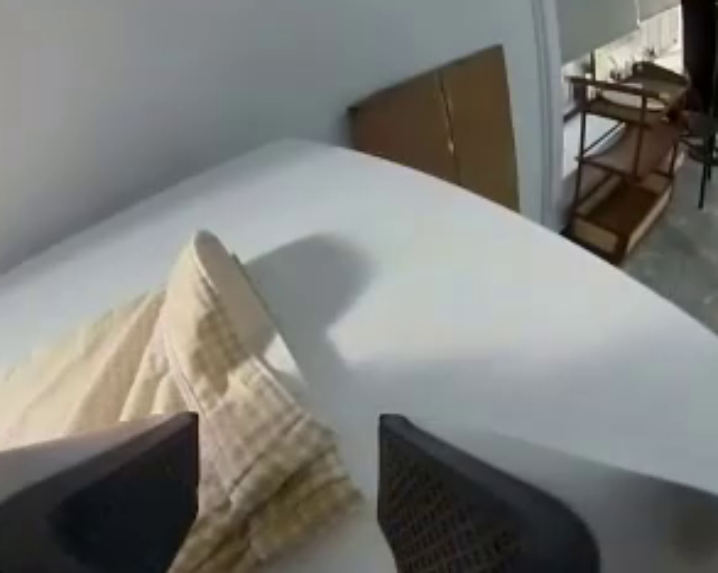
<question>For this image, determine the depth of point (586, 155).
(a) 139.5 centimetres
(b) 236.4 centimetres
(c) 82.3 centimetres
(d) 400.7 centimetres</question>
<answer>a</answer>
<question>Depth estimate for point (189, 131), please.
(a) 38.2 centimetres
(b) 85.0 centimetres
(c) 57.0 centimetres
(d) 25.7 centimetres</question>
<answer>c</answer>
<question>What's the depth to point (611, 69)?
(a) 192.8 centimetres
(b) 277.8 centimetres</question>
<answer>a</answer>
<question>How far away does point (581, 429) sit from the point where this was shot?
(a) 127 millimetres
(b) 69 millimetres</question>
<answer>a</answer>
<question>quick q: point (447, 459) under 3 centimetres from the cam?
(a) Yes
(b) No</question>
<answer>b</answer>
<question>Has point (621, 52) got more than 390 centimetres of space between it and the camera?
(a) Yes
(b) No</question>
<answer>b</answer>
